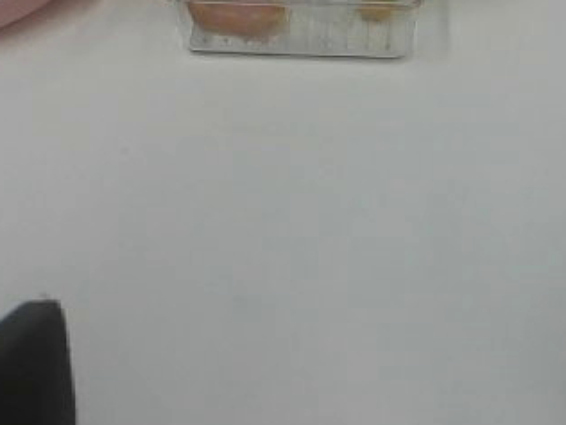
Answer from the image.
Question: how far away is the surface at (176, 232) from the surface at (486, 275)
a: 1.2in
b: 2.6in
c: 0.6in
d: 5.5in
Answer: d: 5.5in

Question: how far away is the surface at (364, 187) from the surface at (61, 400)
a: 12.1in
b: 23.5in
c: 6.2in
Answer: a: 12.1in

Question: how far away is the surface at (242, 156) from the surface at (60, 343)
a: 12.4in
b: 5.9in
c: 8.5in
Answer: a: 12.4in

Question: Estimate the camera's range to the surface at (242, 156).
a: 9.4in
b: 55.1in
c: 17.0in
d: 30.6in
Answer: c: 17.0in

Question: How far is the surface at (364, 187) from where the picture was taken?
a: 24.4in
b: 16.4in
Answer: b: 16.4in

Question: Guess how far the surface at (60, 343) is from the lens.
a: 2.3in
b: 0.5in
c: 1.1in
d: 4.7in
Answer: d: 4.7in

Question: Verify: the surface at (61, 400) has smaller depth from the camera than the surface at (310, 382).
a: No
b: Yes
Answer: b: Yes

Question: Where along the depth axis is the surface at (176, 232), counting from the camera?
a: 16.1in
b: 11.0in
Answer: a: 16.1in

